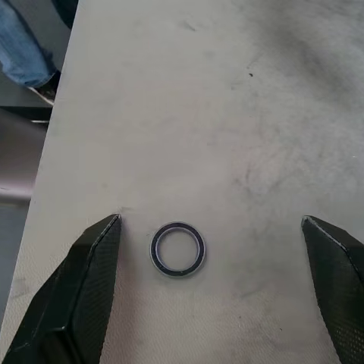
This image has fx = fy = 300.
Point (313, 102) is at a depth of 13.0 cm.
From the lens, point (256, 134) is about 12.3 cm away.
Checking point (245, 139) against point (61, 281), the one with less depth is point (61, 281).
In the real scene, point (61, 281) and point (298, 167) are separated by 9.3 cm, point to point.
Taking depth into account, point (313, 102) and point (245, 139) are 3.7 cm apart.
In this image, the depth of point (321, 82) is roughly 13.4 cm.
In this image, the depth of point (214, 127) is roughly 12.4 cm.
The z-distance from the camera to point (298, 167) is 11.8 cm.
